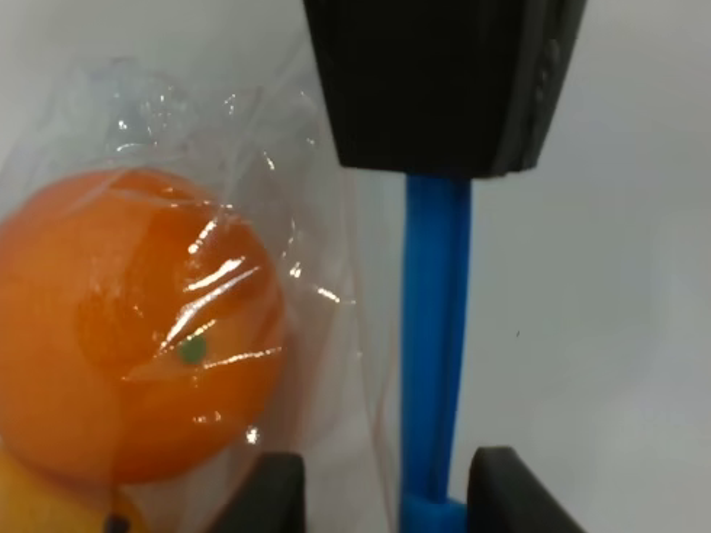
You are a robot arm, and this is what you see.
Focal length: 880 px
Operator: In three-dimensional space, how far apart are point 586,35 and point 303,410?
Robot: About 125mm apart.
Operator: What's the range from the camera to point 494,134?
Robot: I'd say 97mm.
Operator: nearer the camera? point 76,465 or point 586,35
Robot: Point 76,465 is the nearer one.
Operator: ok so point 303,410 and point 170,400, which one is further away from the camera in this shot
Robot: I think point 303,410.
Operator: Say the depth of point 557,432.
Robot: Its depth is about 211mm.
